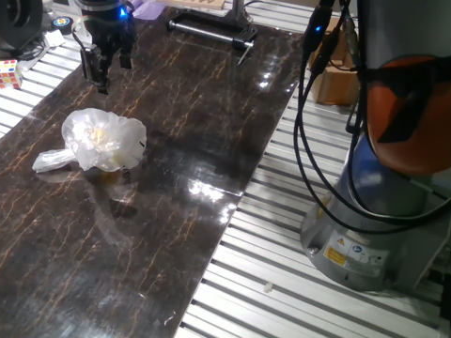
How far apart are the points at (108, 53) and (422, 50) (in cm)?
48.8
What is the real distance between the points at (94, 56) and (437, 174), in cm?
52.9
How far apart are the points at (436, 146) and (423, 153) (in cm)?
1.4
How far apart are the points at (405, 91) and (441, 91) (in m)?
0.033
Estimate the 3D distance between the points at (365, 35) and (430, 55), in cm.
7.5
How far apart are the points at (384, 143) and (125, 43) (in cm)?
48.6
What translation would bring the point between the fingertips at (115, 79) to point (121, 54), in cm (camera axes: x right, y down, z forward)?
1.2, -4.9, 0.7
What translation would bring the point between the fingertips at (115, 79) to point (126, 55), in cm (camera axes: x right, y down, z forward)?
2.2, -4.6, 0.3
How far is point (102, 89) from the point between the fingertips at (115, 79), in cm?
5.3
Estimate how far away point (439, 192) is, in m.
0.523
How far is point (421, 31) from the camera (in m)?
0.445
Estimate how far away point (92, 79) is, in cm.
75.5
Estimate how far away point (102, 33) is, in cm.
72.2
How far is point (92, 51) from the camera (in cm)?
72.0
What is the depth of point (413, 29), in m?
0.448
